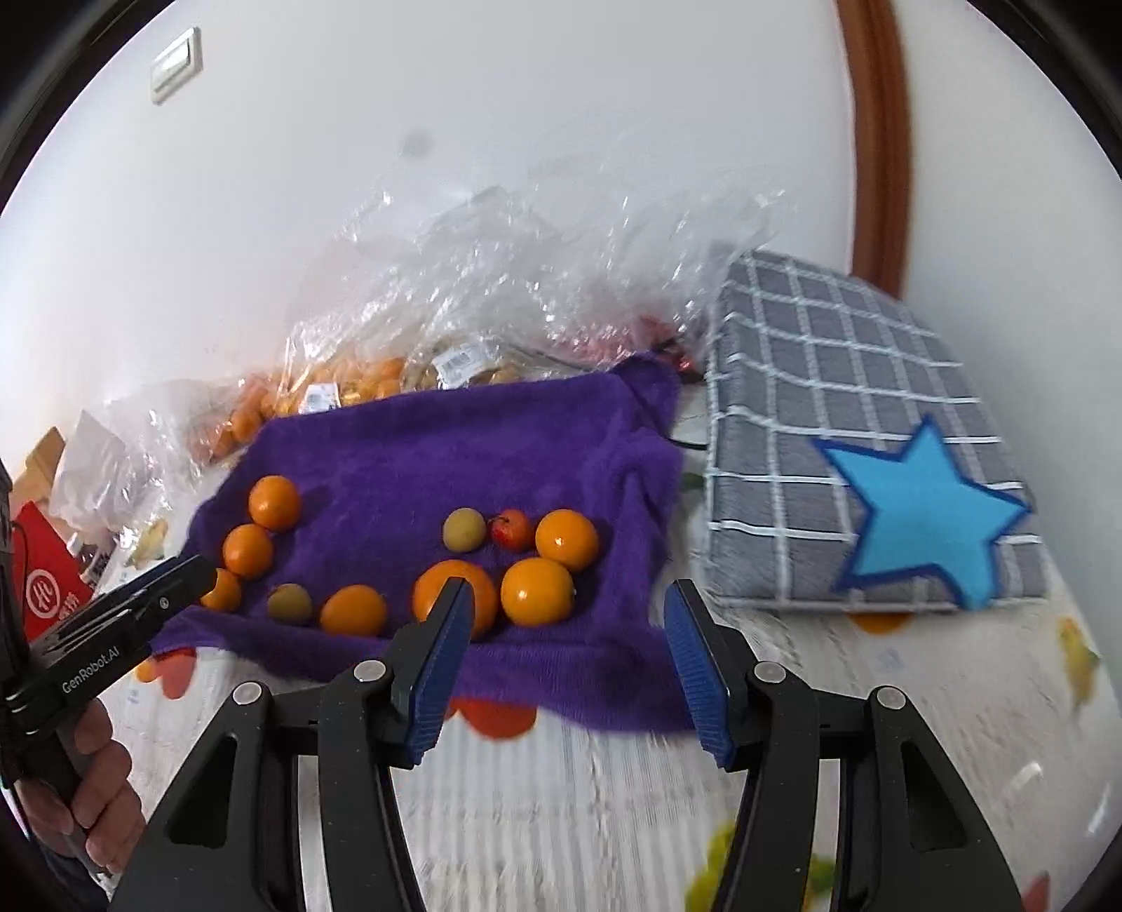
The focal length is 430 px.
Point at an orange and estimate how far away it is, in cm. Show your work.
Position in the image: (566, 537)
Edge pixels: (538, 523), (597, 553)
Apparent size = √((597 − 538)² + (553 − 523)²) = 66 px
Actual size ≈ 3.4 cm
Depth = focal length × actual size ÷ apparent size = 430 × 3.4 ÷ 66 = 22.2 cm
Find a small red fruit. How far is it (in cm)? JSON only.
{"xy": [512, 530], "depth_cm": 23.0}
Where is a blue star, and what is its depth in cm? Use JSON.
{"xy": [933, 520], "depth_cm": 18.1}
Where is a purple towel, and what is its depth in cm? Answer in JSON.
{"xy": [379, 473], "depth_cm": 30.8}
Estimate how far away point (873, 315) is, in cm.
28.4
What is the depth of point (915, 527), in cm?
18.2
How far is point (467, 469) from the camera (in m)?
0.30
